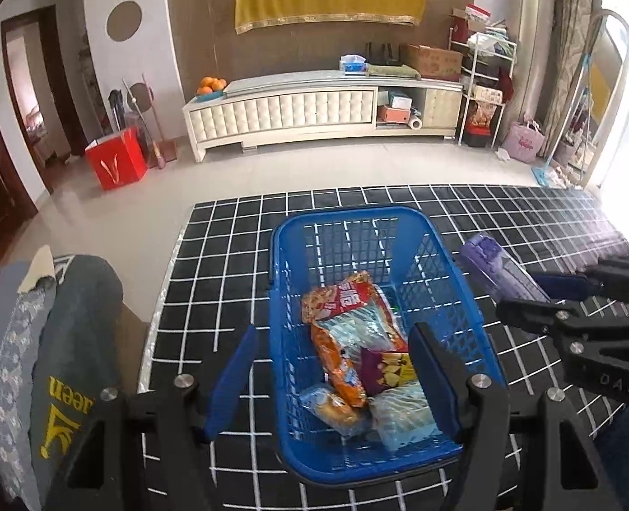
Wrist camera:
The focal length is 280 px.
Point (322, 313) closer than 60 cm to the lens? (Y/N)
Y.
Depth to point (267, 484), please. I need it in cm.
21.9 cm.
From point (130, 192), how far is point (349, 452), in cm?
183.3 cm.
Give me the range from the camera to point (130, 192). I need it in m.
1.465 m.
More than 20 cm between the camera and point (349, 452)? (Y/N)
Y.
